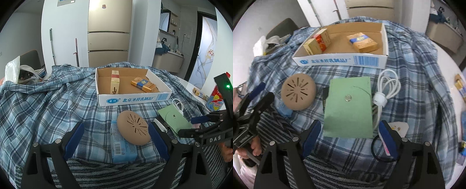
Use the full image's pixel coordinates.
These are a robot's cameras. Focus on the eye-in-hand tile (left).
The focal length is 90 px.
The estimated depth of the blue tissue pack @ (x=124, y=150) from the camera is 0.129 metres.
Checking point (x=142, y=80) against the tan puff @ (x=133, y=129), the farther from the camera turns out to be point (x=142, y=80).
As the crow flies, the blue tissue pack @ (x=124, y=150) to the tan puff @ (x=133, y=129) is 0.041 metres.
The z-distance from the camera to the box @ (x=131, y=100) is 0.240 metres.
